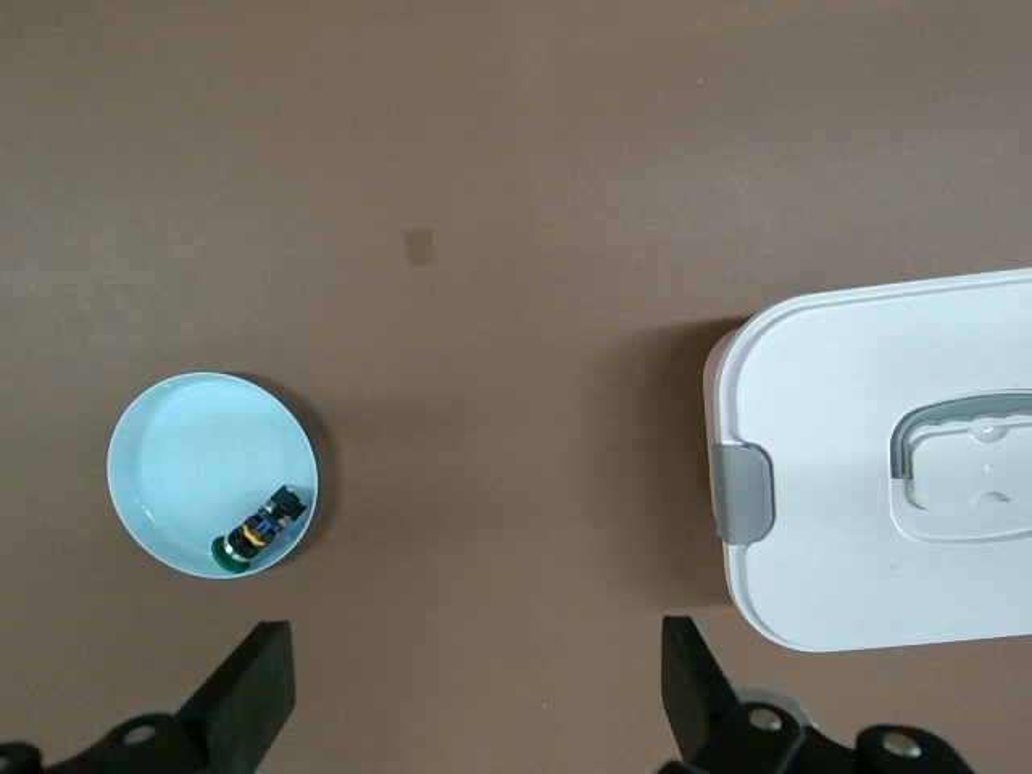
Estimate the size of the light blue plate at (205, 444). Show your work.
Actual span ~ 18.8 cm
Opposite edges: (108, 475), (316, 475)
Apparent span = 316 - 108 = 208 px
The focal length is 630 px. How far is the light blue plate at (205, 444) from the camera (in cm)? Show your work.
Distance = focal length * actual span / apparent span = 630 * 18.8 / 208 = 56.9 cm
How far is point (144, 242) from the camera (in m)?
0.532
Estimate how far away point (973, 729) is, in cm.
57.9
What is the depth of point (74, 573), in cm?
57.7
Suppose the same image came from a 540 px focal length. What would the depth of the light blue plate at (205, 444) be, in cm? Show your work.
Distance = focal length * actual span / apparent span = 540 * 18.8 / 208 = 48.8 cm
